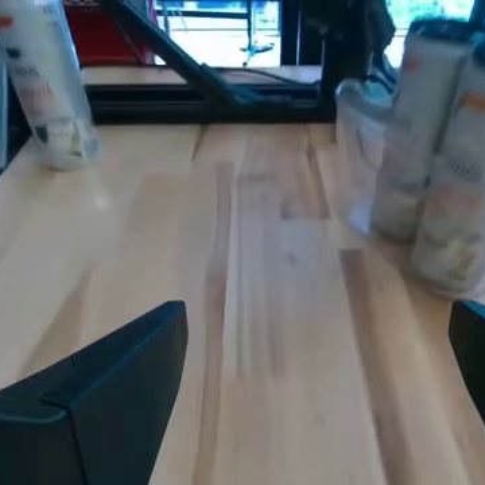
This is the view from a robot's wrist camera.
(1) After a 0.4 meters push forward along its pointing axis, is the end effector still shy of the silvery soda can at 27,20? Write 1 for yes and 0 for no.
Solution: 0
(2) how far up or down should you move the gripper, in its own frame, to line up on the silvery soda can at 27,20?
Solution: 10.1 centimeters up
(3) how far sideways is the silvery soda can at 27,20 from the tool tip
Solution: 21.5 centimeters to the left
